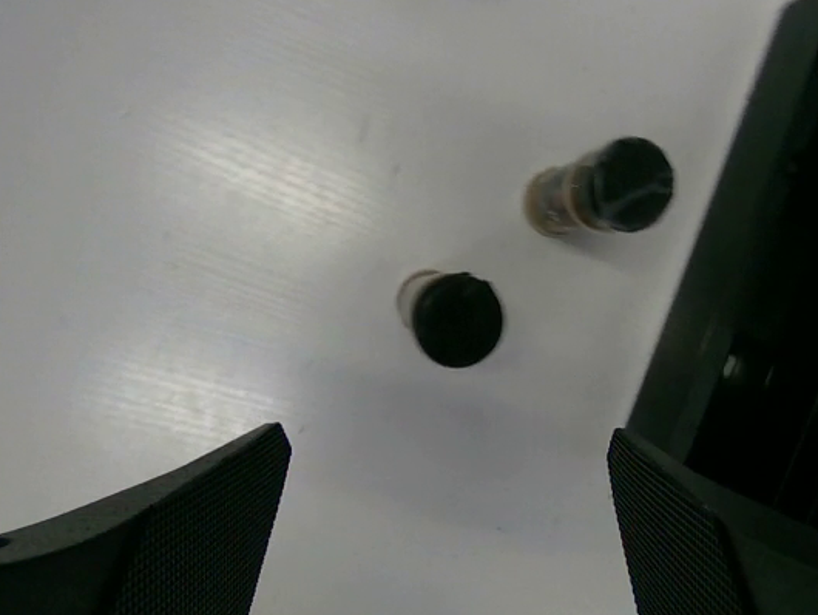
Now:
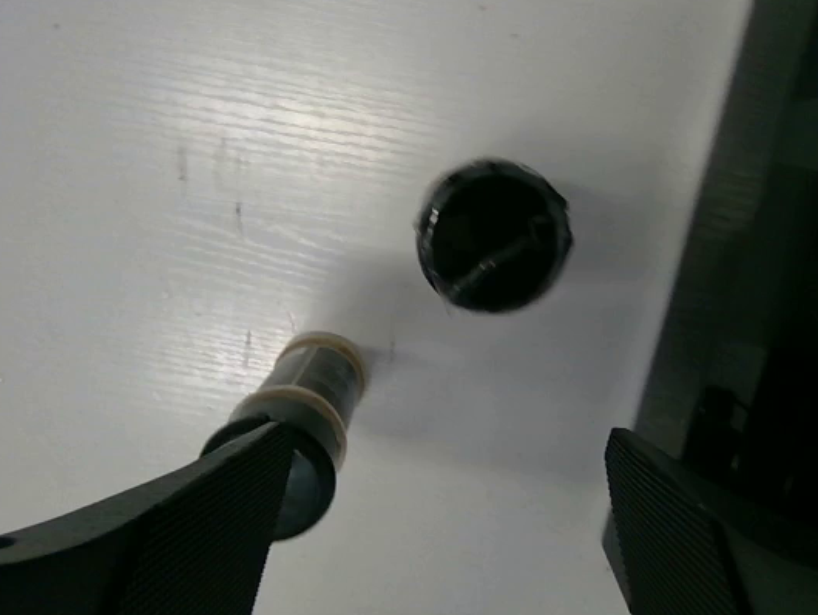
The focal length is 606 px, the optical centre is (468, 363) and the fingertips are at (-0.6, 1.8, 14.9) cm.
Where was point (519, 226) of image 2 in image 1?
[651, 176]
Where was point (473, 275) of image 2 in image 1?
[620, 201]
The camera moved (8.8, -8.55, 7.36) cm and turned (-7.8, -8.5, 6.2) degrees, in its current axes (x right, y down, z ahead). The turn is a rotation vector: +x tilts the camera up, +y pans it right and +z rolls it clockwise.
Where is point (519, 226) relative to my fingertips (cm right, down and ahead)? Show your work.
Same point in image 1: (651, 176)
Lens distortion: small
With the camera's turn undone = (651, 176) rotated by (7.8, 8.5, -6.2) degrees = (739, 40)
Disparity in x = 739 - 519 = 220 px
Pixels from centre = 739 - 468 = 271 px
Depth = (focal length * move right - pixels from centre * move ahead) / disparity = (606 * 8.8 - 271 * 7.36) / 220 = (5332.8 - 1994.56) / 220 = 3338.24 / 220 = 15.2 cm
Right of the camera = (x - centre x) * depth / focal length = (519 - 468) * 15.2 / 606 = 1.3 cm
Down from the camera = (y - centre y) * depth / focal length = (226 - 363) * 15.2 / 606 = -3.4 cm
From the fingertips = (right, down, depth) - fingertips = (1.3, -3.4, 15.2) - (-0.6, 1.8, 14.9) = (1.9, -5.2, 0.3) cm
Between the fingers? no
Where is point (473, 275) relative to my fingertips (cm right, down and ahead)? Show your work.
Same point in image 1: (620, 201)
Lens distortion: small
With the camera's turn undone = (620, 201) rotated by (7.8, 8.5, -6.2) degrees = (705, 75)
Disparity in x = 705 - 473 = 232 px
Pixels from centre = 705 - 468 = 237 px
Depth = (focal length * move right - pixels from centre * move ahead) / disparity = (606 * 8.8 - 237 * 7.36) / 232 = (5332.8 - 1744.32) / 232 = 3588.48 / 232 = 15.5 cm
Right of the camera = (x - centre x) * depth / focal length = (473 - 468) * 15.5 / 606 = 0.1 cm
Down from the camera = (y - centre y) * depth / focal length = (275 - 363) * 15.5 / 606 = -2.3 cm
From the fingertips = (right, down, depth) - fingertips = (0.1, -2.3, 15.5) - (-0.6, 1.8, 14.9) = (0.7, -4.1, 0.6) cm
Between the fingers? no
